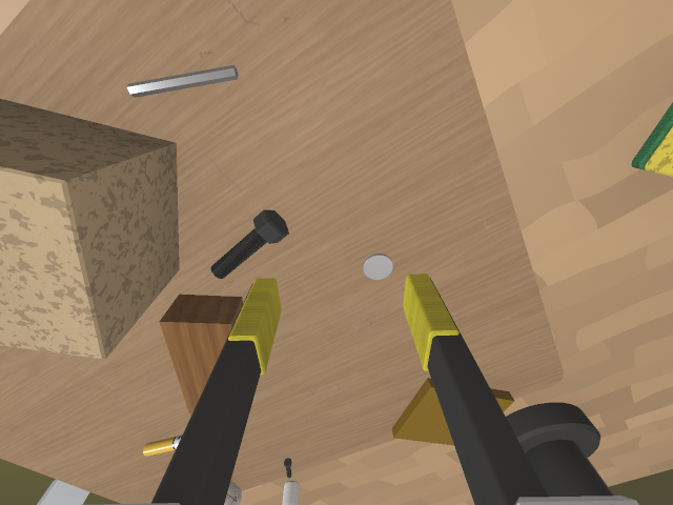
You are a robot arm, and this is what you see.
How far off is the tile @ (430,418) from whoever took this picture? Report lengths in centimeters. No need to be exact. around 24 centimeters
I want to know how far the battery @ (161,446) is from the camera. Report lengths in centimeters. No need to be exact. around 25 centimeters
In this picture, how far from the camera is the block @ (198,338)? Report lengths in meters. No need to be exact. around 0.16 meters
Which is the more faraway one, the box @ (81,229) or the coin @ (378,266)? the coin
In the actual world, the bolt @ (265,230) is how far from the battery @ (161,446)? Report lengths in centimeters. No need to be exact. around 25 centimeters
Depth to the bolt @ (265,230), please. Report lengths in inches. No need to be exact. around 5 inches
